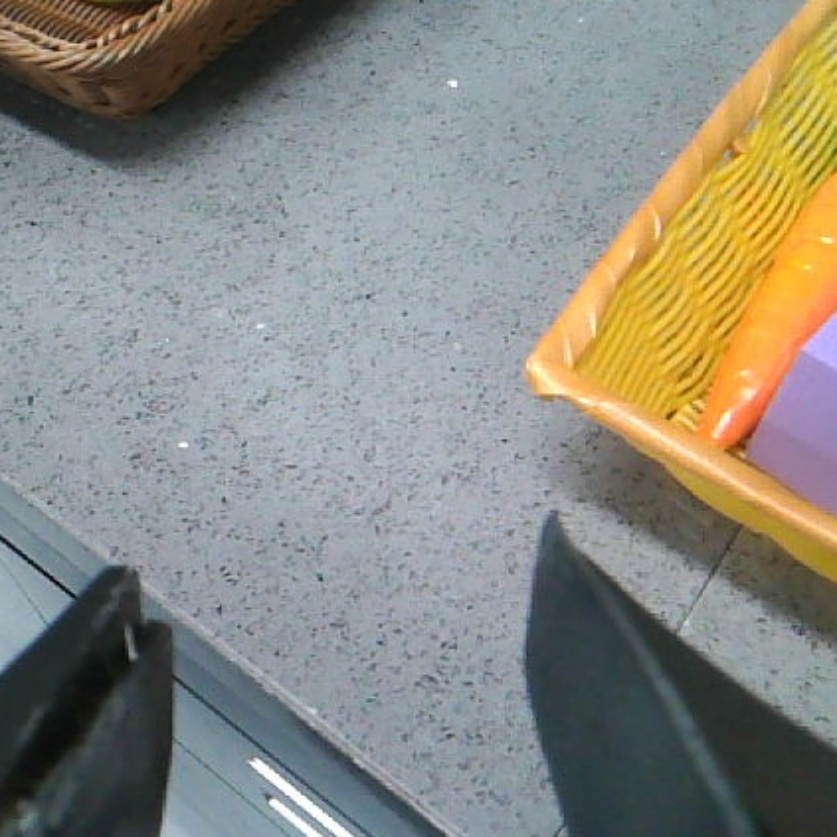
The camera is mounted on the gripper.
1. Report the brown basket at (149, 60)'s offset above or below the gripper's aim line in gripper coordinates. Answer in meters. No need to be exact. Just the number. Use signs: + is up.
0.04
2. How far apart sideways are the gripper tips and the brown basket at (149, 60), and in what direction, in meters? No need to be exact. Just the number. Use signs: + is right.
-0.08
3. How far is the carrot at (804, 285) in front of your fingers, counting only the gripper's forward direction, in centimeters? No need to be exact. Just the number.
23
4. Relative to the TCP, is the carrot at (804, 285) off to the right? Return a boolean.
True
